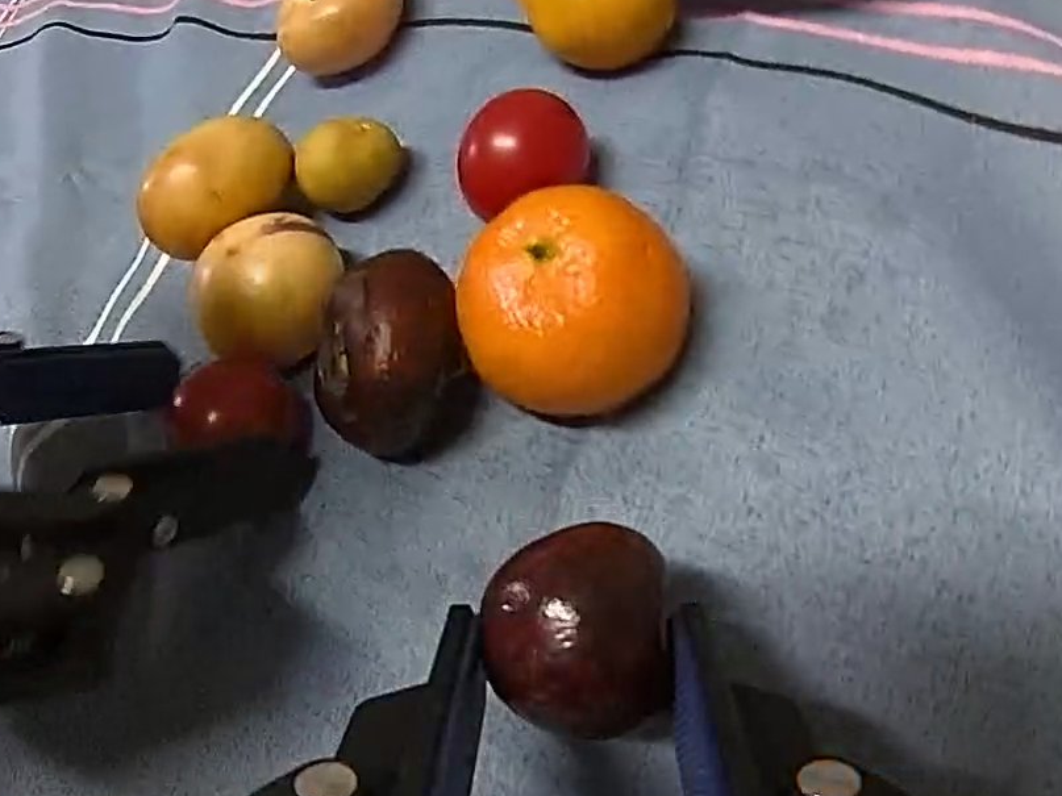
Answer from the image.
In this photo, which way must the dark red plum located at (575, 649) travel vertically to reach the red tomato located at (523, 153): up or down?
Up.
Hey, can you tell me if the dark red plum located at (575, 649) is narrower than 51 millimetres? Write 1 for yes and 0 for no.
1
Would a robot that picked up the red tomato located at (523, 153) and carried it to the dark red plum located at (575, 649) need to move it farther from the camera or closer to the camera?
Closer.
